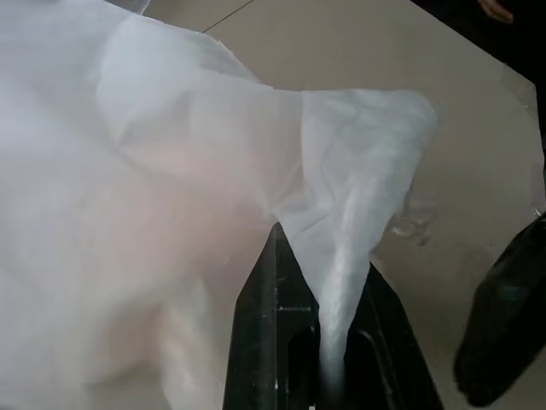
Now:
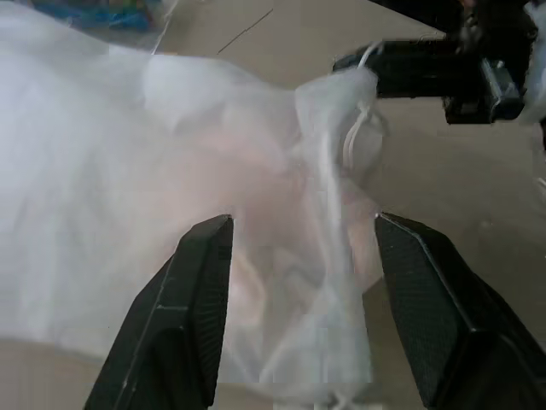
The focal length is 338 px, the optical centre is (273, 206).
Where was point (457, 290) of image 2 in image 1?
on the gripper
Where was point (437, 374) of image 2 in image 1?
on the gripper
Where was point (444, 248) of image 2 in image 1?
on the gripper
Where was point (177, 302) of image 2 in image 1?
on the gripper
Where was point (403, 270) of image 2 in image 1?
on the gripper
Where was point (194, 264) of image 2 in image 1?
on the gripper
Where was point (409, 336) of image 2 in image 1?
on the gripper
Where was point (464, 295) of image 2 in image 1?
on the gripper
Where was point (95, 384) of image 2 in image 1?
on the gripper
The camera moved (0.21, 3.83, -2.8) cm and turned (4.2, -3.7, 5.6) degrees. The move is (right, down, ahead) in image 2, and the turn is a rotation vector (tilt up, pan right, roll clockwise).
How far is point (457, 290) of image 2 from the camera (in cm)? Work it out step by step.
In image 1: it moves with the camera, so can't triangulate
Depth by eye ≈ 6.3 cm
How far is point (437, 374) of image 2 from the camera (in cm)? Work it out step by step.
In image 1: it moves with the camera, so can't triangulate
Depth by eye ≈ 6.5 cm
